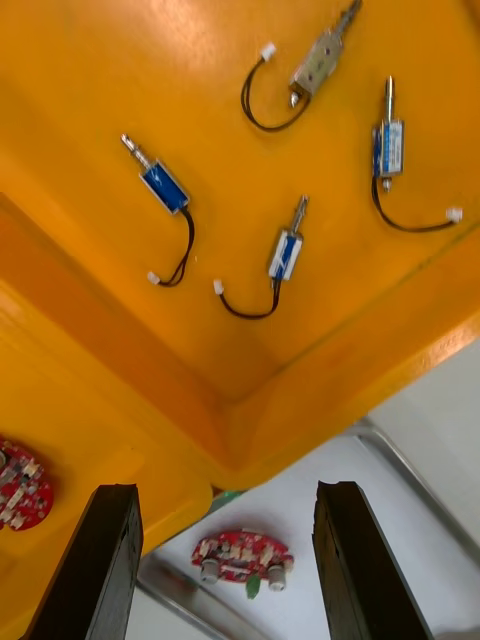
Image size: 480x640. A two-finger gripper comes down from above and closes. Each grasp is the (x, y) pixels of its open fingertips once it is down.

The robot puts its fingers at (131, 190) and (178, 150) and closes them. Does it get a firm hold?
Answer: Yes

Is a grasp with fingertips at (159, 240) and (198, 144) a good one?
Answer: Yes

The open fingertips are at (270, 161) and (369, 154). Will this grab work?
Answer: No

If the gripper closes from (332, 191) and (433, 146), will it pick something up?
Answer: Yes

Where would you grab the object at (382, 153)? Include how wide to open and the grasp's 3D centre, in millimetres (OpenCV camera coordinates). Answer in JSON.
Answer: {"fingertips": [[346, 189], [418, 154]], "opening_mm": 48, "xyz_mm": [94, -85, 241]}

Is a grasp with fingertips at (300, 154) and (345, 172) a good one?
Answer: No

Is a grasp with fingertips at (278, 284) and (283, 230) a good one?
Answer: No

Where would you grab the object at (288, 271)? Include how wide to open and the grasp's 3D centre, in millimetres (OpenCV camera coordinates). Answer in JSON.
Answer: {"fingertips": [[254, 251], [306, 265]], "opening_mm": 37, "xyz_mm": [33, -34, 259]}

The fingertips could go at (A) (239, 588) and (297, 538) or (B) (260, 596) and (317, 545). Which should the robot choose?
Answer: A

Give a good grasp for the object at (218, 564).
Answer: [[198, 570], [265, 519]]

